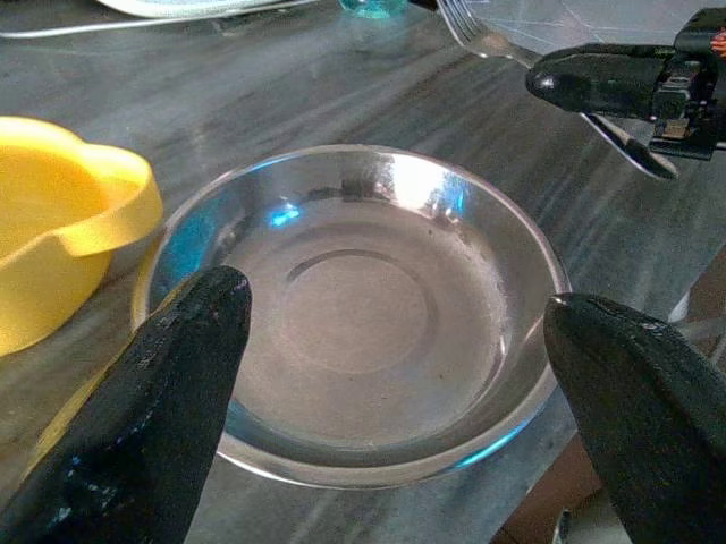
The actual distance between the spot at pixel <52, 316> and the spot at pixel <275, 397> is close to 0.08 m.
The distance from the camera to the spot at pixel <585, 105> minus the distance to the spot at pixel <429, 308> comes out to 0.04 m.
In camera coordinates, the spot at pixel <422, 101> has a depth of 0.34 m.
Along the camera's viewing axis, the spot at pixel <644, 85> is 0.21 m out.
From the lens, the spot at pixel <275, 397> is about 0.17 m away.
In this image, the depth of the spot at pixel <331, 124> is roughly 0.31 m.
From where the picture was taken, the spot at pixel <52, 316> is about 0.16 m away.
